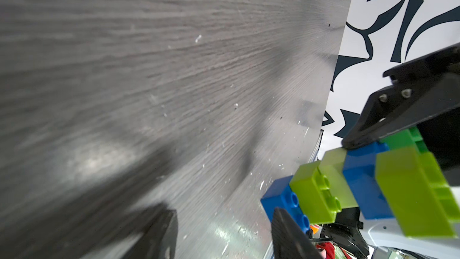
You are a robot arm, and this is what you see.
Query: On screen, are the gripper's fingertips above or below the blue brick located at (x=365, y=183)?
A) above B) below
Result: B) below
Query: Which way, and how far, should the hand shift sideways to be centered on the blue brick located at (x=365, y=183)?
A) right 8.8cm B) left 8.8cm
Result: A) right 8.8cm
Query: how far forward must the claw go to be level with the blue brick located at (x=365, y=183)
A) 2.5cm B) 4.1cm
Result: A) 2.5cm
